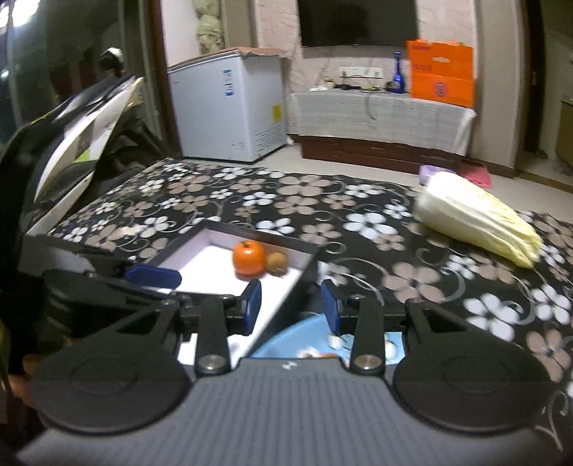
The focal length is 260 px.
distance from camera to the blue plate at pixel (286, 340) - 8 inches
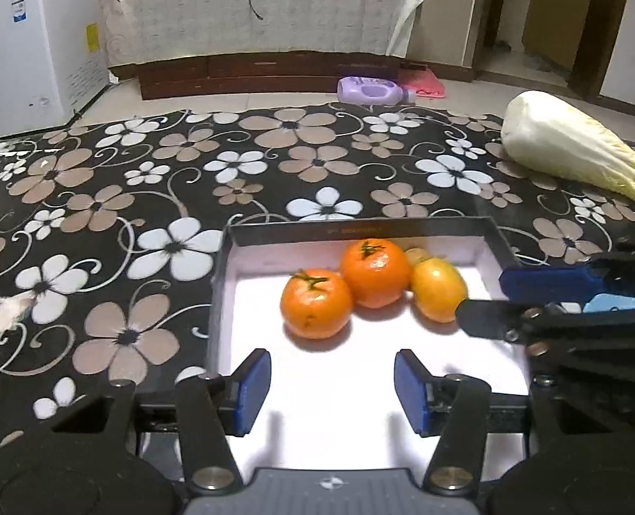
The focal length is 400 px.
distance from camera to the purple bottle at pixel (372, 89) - 61 inches
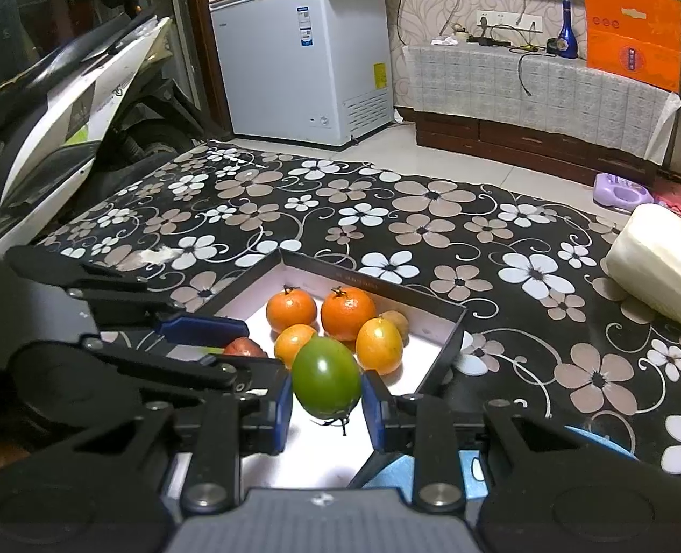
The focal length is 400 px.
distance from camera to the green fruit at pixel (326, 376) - 5 inches
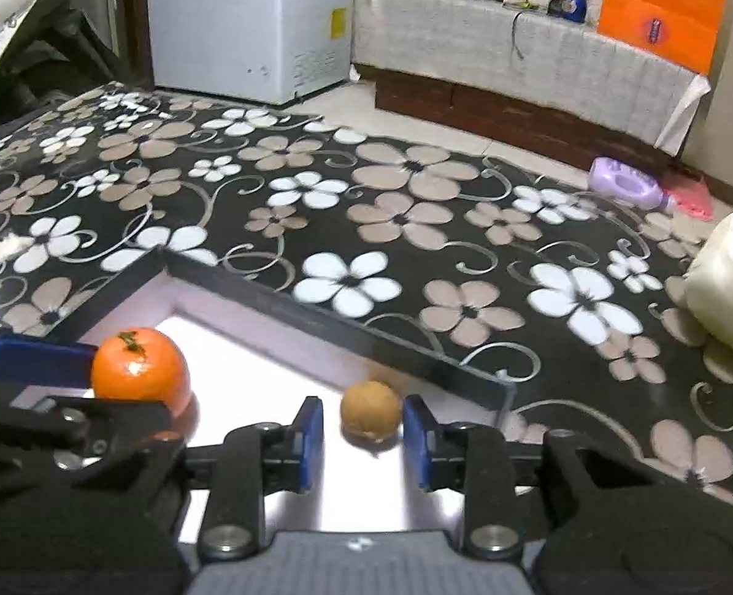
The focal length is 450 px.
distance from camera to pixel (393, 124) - 65 inches
